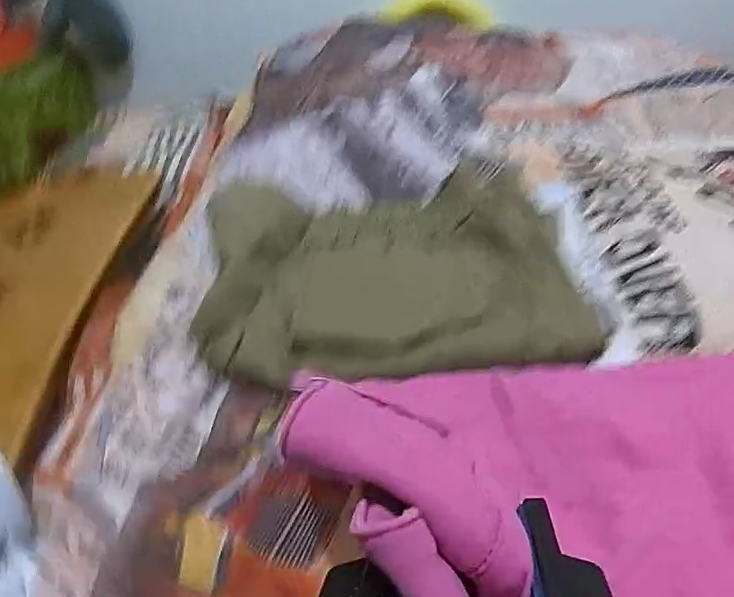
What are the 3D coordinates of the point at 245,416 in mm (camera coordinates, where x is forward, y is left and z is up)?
(340, 79, -73)

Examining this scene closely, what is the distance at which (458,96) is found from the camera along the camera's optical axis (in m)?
0.614

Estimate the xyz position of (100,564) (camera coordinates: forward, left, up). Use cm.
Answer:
(23.7, 14.4, -12.8)

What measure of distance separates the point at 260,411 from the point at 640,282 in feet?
0.867

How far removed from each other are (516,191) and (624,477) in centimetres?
27.1

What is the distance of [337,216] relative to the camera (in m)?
0.443

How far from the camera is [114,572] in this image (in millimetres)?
234

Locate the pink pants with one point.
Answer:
(687,483)

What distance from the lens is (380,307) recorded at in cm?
34.7

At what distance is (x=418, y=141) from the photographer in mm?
588

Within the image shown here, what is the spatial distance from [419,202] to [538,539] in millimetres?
461

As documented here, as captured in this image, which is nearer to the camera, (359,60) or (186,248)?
(186,248)

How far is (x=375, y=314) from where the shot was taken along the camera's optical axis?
34.0cm

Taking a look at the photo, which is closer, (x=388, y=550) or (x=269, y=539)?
(x=388, y=550)

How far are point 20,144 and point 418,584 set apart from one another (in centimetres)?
144.1

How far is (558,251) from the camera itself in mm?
346

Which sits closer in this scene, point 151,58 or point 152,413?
point 152,413

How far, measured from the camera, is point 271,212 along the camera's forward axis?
0.427 meters
